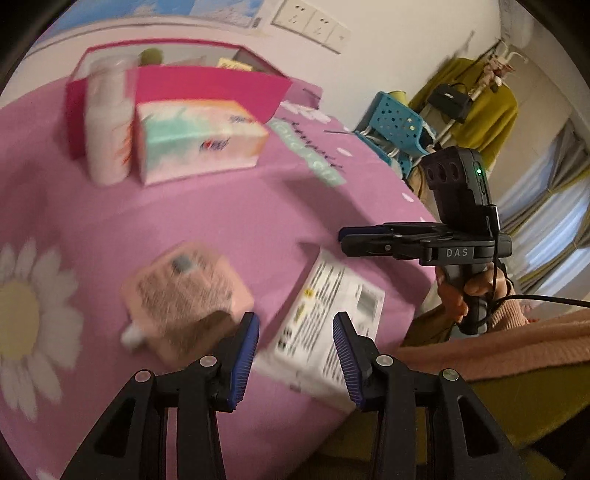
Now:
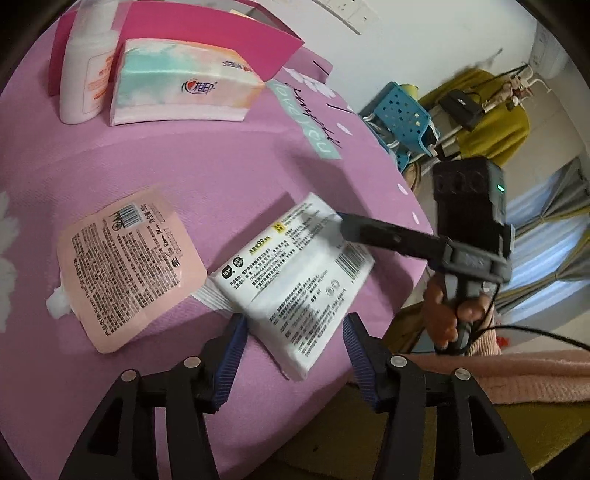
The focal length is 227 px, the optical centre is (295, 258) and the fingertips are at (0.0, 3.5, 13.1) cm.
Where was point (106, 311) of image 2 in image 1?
[177, 339]
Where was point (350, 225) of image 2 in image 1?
[345, 244]
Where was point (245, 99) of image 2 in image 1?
[255, 148]
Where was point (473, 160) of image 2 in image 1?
[448, 150]
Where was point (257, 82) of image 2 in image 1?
[262, 132]
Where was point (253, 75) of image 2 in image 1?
[257, 126]
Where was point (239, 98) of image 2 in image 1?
[249, 148]
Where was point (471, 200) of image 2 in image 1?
[456, 188]
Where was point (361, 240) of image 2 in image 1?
[362, 254]
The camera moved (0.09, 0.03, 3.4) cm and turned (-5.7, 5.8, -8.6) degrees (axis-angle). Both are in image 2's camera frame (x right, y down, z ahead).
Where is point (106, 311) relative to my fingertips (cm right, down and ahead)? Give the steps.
Same point in image 1: (177, 339)
Lens distortion: too large to triangulate
Depth ≈ 7.2 cm
Right of the camera ≈ -8.4 cm
Down from the camera ≈ 2.3 cm
From the fingertips = (right, down, depth) - fingertips = (-8.4, 2.3, 7.2) - (0.0, 3.5, 13.1) = (-8.4, -1.2, -5.9) cm
Would the fingertips close on that exact spot? no
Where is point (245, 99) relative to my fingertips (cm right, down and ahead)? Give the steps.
Same point in image 1: (255, 148)
Lens distortion: too large to triangulate
Depth ≈ 15.9 cm
Right of the camera ≈ -4.3 cm
Down from the camera ≈ -13.8 cm
From the fingertips = (right, down, depth) - fingertips = (-4.3, -13.8, 15.9) - (0.0, 3.5, 13.1) = (-4.3, -17.3, 2.8) cm
Would the fingertips close on that exact spot? no
